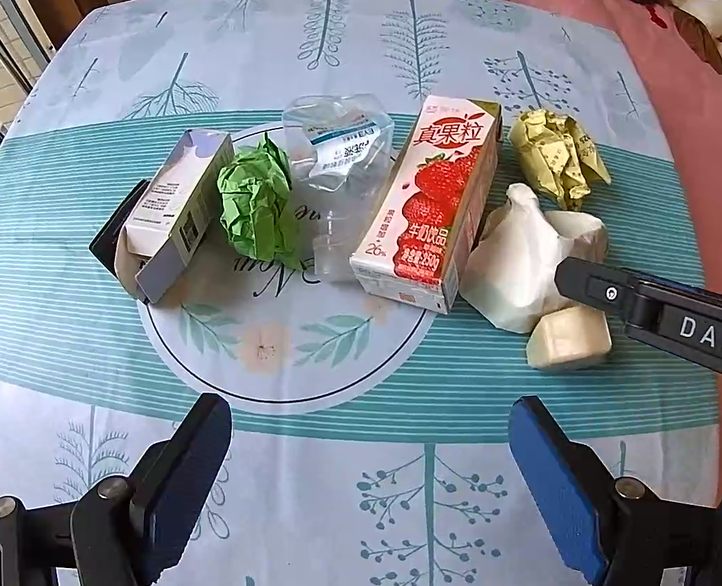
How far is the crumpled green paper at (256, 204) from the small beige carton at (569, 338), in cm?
I'd say 17.4 centimeters.
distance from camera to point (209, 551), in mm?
Its depth is about 204 millimeters.
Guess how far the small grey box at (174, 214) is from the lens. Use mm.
Depth: 223 millimeters.
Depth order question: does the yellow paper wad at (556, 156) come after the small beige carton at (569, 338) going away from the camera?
Yes
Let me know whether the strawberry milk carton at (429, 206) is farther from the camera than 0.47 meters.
No
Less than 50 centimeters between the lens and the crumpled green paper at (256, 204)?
Yes
